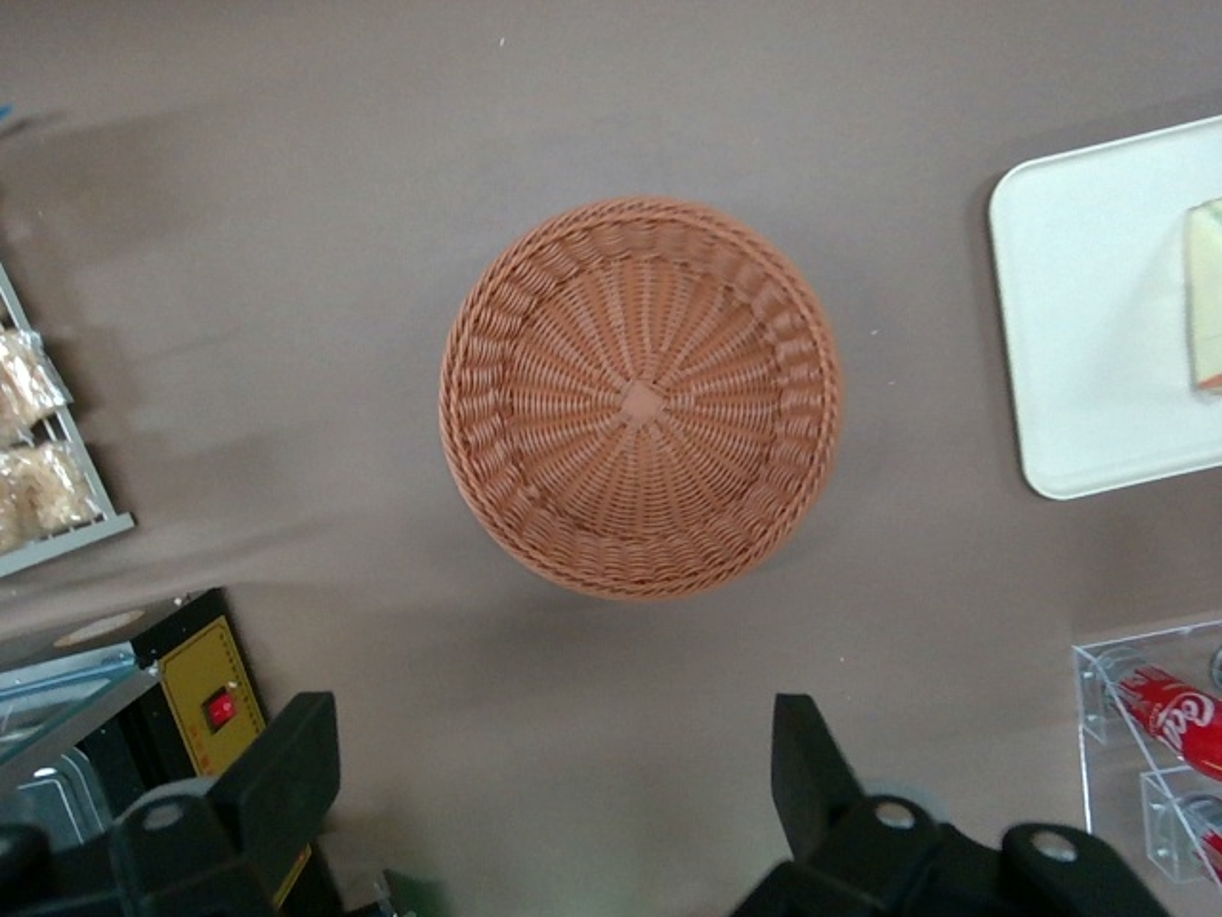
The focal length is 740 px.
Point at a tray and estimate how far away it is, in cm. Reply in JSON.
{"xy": [1089, 220], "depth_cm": 56.3}
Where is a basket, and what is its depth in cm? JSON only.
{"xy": [642, 367], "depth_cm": 57.5}
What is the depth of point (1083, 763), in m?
0.648
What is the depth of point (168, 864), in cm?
9.4
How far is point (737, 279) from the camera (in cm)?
55.1
